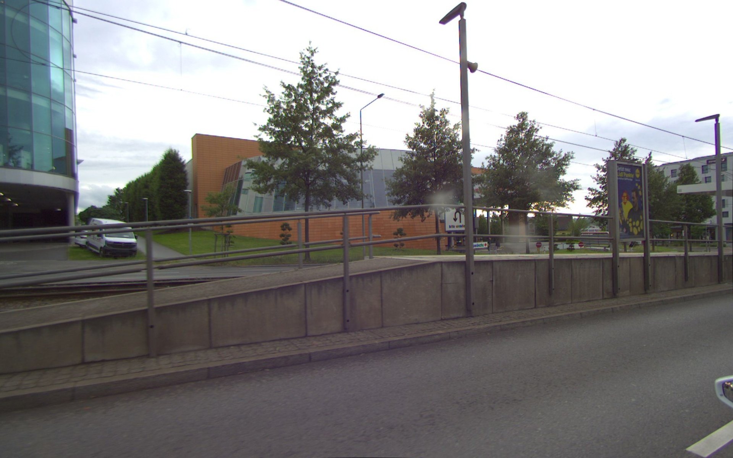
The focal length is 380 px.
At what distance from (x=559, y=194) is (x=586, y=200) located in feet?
64.6

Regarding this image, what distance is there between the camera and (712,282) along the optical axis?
451 inches

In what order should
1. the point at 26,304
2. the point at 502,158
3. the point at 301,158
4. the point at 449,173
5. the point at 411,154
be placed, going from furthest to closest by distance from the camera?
1. the point at 502,158
2. the point at 411,154
3. the point at 449,173
4. the point at 301,158
5. the point at 26,304

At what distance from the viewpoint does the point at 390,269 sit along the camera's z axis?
573cm

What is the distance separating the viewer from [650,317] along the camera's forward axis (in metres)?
6.92

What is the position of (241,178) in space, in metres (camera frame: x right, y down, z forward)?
(-16.19, -6.47, 47.53)

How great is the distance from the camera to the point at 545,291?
25.0 ft

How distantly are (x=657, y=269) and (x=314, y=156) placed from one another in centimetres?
1819

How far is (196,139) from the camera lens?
172 feet

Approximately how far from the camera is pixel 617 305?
7905mm

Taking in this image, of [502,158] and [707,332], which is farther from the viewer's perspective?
[502,158]

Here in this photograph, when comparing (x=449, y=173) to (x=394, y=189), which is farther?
(x=394, y=189)

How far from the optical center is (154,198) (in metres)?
57.7

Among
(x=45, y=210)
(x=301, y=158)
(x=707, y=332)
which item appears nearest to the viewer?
(x=707, y=332)

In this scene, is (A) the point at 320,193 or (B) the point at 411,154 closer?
(A) the point at 320,193

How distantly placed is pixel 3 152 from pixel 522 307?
35316 mm

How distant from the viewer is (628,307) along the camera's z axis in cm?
801

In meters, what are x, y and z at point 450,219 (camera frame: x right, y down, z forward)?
(9.58, -1.43, 44.30)

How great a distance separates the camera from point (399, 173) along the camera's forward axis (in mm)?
31645

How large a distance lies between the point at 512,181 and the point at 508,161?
2.55 meters

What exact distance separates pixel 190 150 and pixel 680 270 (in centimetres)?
5700

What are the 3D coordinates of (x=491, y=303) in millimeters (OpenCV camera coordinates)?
(2217, 1251, 6819)

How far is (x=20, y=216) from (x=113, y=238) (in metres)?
54.5
